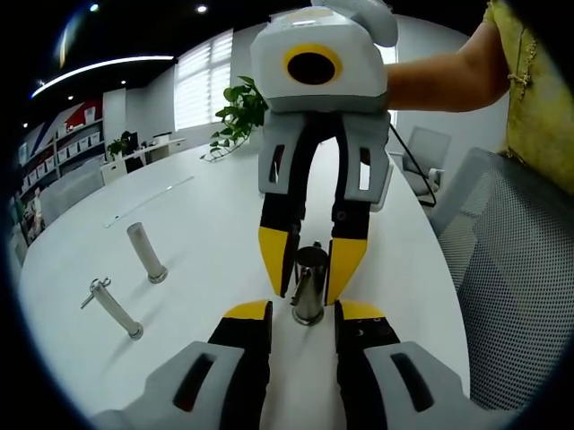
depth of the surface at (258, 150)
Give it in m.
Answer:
0.779
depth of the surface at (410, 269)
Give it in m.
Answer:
0.178
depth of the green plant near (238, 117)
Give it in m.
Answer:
0.660
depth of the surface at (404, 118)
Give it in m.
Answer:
1.746
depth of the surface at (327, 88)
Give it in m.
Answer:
0.082
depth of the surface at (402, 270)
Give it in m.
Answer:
0.177
